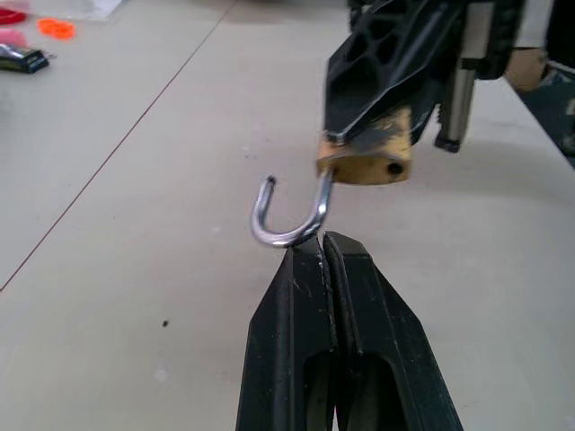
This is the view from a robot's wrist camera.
Input: What's the distance from my viewpoint to the shackle at pixel (285, 239)?
Output: about 8.9 centimeters
Input: What's the distance from my viewpoint to pixel (393, 120)?
Output: about 9.0 centimeters
Input: What's the distance from my viewpoint to the brass padlock at pixel (364, 156)?
Output: about 8.6 centimeters
Input: What's the distance from my viewpoint to pixel (425, 34)?
Output: about 9.5 centimeters
Input: What's the distance from my viewpoint to pixel (552, 22)?
Output: about 12.3 centimeters
Input: What's the distance from my viewpoint to pixel (544, 19)?
Output: about 12.1 centimeters
